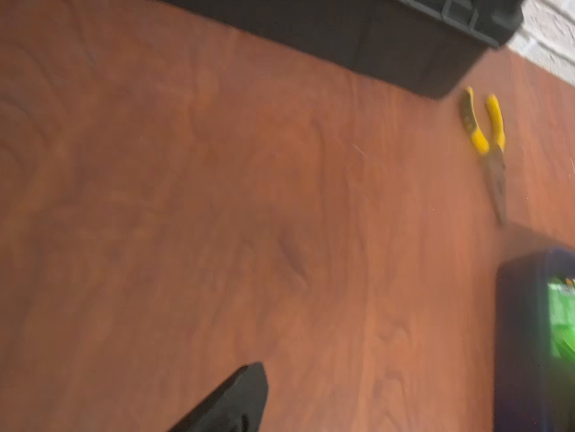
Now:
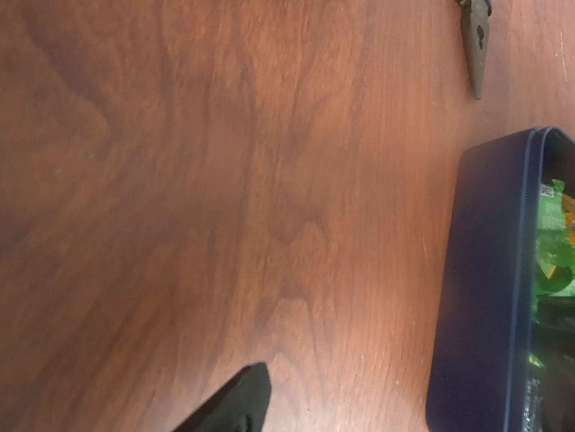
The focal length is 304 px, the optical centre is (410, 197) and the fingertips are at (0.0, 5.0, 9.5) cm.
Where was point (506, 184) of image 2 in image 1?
[528, 290]
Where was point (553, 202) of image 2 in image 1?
out of view
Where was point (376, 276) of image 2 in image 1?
[443, 363]
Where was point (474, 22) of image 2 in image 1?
[493, 180]
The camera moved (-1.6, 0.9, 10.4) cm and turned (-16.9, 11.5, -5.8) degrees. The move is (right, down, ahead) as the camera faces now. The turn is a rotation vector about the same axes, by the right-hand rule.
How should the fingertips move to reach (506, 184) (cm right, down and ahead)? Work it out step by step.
Same point in image 1: (528, 290)
Lens distortion: small
Without the rotation = (528, 290) rotated by (16.9, -11.5, 5.8) degrees = (453, 202)
Disparity in x = 453 - 506 = -53 px
Pixels from centre = 453 - 410 = 43 px
Depth = (focal length * move right - pixels from centre * move ahead) / disparity = (304 * (-1.6) - 43 * 10.4) / (-53) = (-486.4 - 447.2) / (-53) = -933.6 / (-53) = 17.6 cm
Right of the camera = (x - centre x) * depth / focal length = (506 - 410) * 17.6 / 304 = 5.6 cm
Down from the camera = (y - centre y) * depth / focal length = (184 - 197) * 17.6 / 304 = -0.8 cm
From the fingertips = (right, down, depth) - fingertips = (5.6, -0.8, 17.6) - (0.0, 5.0, 9.5) = (5.6, -5.8, 8.1) cm
If I closed now, would that point be between the fingertips? no
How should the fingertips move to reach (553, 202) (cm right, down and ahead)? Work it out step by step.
Same point in image 1: out of view, so can't triangulate
Depth by eye ≈ 21.4 cm
Right of the camera = (x - centre x) * depth / focal length = (553 - 410) * 21.4 / 304 = 10.1 cm
Down from the camera = (y - centre y) * depth / focal length = (202 - 197) * 21.4 / 304 = 0.4 cm
From the fingertips = (right, down, depth) - fingertips = (10.1, 0.4, 21.4) - (0.0, 5.0, 9.5) = (10.1, -4.6, 11.9) cm
If I closed now, would that point be between the fingertips? no
